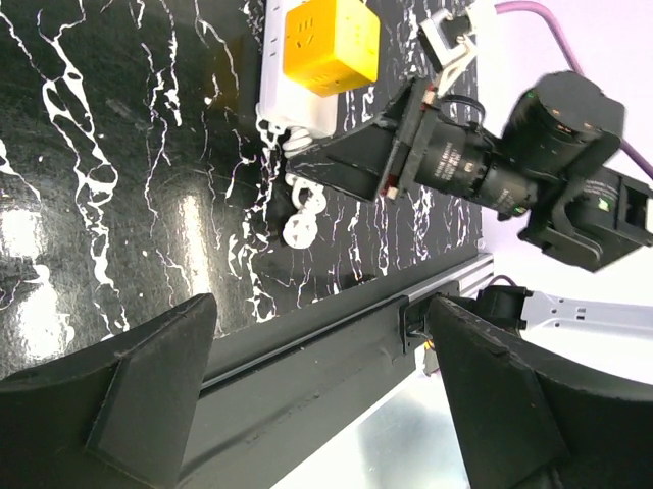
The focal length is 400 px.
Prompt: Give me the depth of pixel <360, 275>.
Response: 49.6 centimeters

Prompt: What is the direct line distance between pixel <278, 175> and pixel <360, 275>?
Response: 17.7 centimeters

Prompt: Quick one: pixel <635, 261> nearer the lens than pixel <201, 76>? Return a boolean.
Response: false

